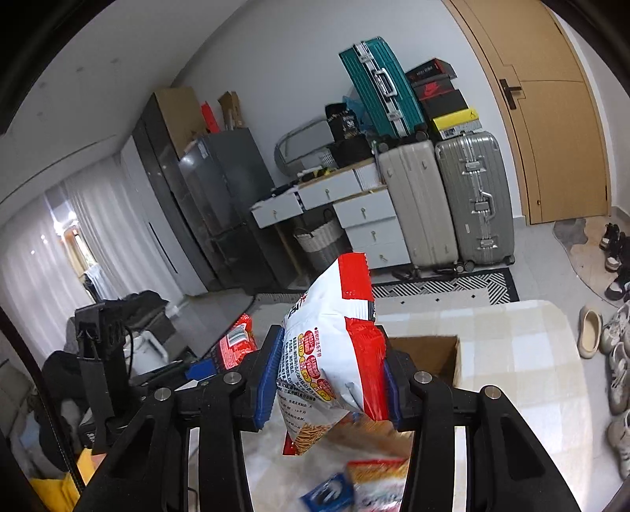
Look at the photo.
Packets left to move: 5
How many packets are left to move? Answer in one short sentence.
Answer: There are 5 packets left to move.
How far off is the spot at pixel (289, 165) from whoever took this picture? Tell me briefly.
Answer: The spot at pixel (289, 165) sits 204cm from the camera.
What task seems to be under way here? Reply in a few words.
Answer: Picking up a snack bag
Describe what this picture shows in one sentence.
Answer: A two-jawed black gripper holds a red and white packet above a table with a cardboard box, in a tilted view of a home with suitcases, white drawers, a wooden door and shoes on the floor.
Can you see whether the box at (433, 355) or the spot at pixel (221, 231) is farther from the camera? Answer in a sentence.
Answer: Of the box at (433, 355) and the spot at pixel (221, 231), the one sitting further away is the spot at pixel (221, 231).
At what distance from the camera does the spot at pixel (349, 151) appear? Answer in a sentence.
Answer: The spot at pixel (349, 151) appears at a camera distance of 135cm.
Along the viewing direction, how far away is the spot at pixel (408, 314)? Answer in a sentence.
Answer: The spot at pixel (408, 314) appears at a camera distance of 56cm.
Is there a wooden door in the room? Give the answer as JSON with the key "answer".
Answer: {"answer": "yes"}
